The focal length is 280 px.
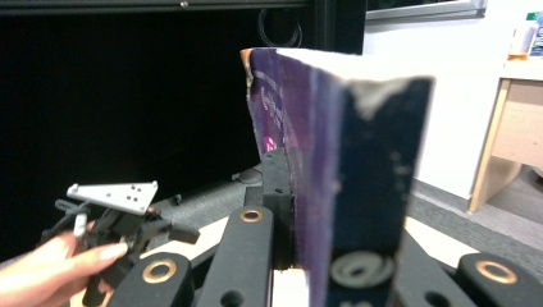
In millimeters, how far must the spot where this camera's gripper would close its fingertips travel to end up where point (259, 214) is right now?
42

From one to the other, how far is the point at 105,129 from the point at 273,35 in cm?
93.4

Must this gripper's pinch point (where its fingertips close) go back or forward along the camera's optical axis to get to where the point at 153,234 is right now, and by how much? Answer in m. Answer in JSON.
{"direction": "forward", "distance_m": 0.243}

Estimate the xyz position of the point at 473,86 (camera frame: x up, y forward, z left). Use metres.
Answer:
(0.297, 1.224, -0.898)

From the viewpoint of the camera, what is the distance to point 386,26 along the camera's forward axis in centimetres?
144.6

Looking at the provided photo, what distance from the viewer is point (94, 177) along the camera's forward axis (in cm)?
117.1

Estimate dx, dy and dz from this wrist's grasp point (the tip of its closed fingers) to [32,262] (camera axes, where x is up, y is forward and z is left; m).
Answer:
(-0.106, 0.170, 0.252)

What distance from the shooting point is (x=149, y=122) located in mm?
1237

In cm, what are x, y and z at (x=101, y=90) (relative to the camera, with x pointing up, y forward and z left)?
(24.6, 107.8, 65.8)

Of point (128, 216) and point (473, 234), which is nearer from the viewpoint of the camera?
point (128, 216)

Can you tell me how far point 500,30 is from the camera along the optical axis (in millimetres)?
1109

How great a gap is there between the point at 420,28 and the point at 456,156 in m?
0.644

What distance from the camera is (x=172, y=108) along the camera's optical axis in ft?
4.198

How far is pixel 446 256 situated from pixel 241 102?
4.091 ft

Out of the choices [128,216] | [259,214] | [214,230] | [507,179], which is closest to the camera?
[259,214]

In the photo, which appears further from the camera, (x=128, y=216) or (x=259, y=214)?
(x=128, y=216)

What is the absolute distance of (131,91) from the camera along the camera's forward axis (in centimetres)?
114.7

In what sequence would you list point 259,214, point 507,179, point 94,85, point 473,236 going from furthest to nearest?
point 507,179
point 473,236
point 94,85
point 259,214

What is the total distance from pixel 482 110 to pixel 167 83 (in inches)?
55.16

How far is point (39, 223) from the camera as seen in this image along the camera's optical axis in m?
1.107

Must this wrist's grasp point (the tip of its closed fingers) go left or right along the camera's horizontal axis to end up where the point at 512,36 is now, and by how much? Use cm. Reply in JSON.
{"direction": "right", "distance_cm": 94.3}

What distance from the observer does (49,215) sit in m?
1.117

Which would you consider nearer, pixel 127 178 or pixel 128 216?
pixel 128 216

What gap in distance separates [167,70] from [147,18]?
0.696 ft

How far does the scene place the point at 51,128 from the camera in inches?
40.24

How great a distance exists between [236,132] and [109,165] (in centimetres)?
64.0

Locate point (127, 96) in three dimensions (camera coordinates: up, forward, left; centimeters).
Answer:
(23.4, 114.4, 59.1)
